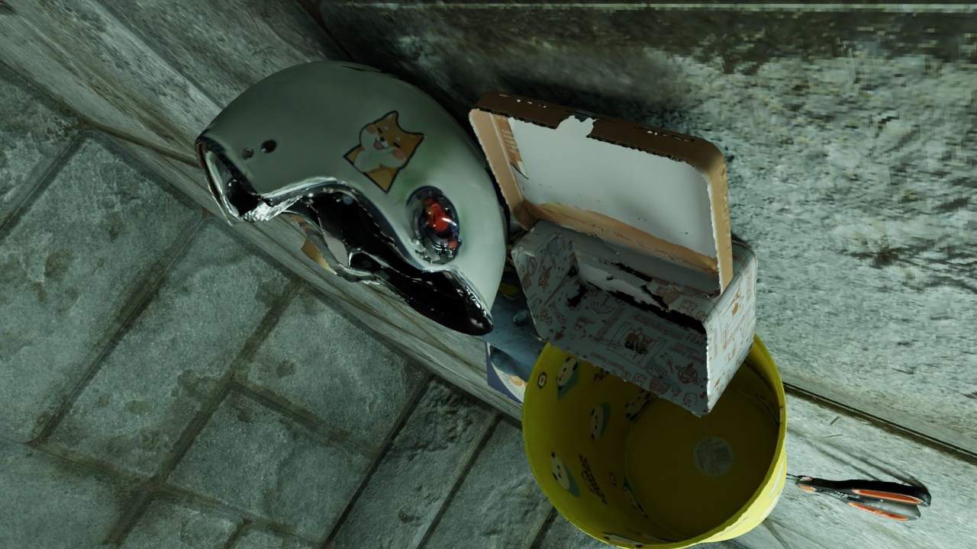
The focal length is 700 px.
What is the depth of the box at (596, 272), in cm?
51.7
